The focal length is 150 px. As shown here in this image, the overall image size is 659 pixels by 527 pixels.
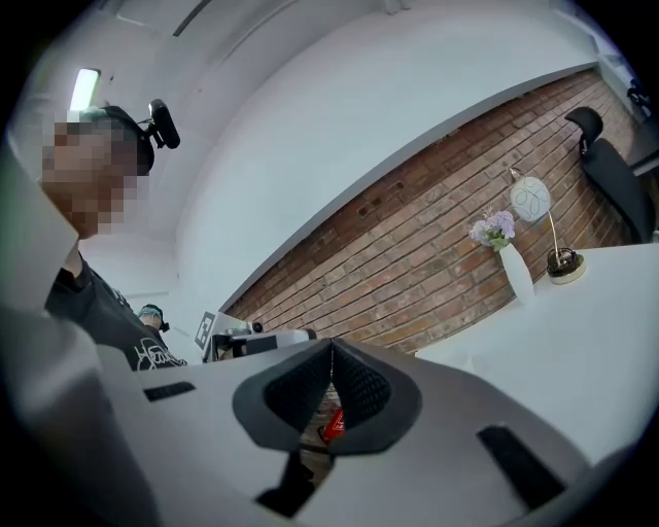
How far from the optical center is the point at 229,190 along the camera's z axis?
38.79 inches

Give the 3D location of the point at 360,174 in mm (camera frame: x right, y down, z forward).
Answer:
(107, -323, 522)

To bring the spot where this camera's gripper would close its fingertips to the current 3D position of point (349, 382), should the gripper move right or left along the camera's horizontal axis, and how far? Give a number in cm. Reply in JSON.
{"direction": "right", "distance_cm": 1.8}

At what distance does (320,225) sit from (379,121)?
534 mm

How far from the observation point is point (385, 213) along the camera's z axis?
0.621 m

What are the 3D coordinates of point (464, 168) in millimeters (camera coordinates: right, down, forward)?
(538, -381, 456)

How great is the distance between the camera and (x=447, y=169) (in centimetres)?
49.1

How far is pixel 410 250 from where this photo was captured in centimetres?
57.4

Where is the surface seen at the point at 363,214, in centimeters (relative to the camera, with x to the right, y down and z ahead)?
(14.3, -21.1, 66.5)

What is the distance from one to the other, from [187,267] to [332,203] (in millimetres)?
1994

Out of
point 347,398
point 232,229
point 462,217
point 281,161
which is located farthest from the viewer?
point 232,229

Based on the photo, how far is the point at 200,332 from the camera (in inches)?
6.97

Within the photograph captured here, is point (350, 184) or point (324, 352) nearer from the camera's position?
point (324, 352)

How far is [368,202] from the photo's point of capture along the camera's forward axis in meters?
0.656

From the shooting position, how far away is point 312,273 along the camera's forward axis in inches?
31.31

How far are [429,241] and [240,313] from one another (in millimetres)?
1366

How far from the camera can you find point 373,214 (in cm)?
64.6

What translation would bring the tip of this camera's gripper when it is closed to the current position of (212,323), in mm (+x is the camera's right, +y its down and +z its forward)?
(-154, 30, 65)

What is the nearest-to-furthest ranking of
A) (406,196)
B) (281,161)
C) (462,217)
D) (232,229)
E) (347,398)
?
(347,398)
(462,217)
(406,196)
(281,161)
(232,229)

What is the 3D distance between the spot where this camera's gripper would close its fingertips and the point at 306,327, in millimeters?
782

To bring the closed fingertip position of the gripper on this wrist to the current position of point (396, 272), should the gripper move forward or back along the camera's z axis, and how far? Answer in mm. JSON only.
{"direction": "forward", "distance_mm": 492}

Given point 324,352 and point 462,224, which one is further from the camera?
point 462,224

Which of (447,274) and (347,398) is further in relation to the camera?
(447,274)

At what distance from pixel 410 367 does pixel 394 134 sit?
2.244 feet

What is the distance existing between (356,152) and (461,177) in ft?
1.426

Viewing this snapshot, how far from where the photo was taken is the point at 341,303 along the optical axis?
2.351ft

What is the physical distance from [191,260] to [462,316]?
2.324 m
